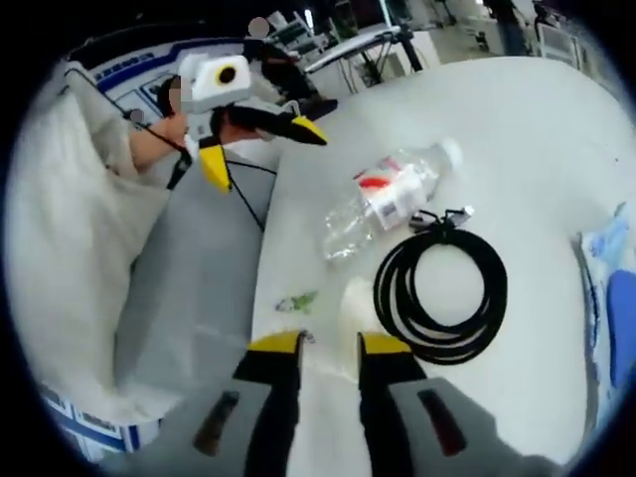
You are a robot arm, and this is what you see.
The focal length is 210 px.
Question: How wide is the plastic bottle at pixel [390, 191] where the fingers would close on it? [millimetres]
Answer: ~58 mm.

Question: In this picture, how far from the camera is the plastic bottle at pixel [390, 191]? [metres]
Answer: ~0.163 m.

